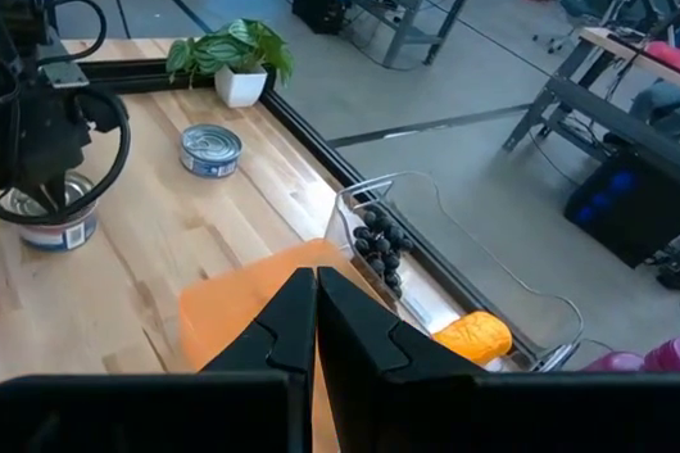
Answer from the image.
need width of the can seen at (211, 143)
A: 41 mm
B: 80 mm
C: 156 mm
B
How far back from the lens is the can seen at (211, 143)?
A: 72 mm
B: 145 mm
C: 292 mm
D: 587 mm
D
